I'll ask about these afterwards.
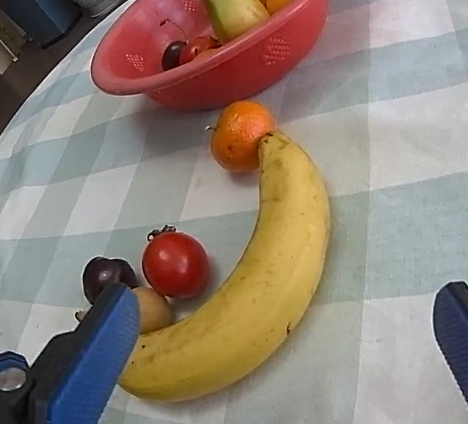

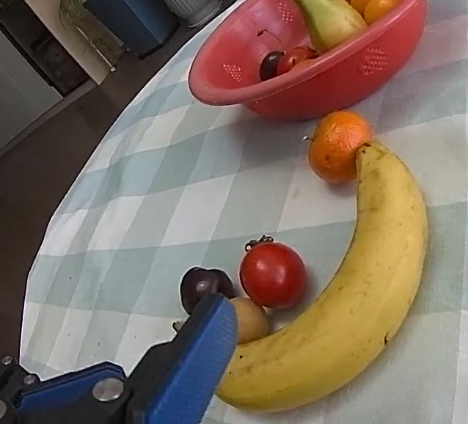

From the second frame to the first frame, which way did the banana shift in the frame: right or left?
left
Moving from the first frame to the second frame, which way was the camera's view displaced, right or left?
left
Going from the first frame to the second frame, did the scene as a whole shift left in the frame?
no
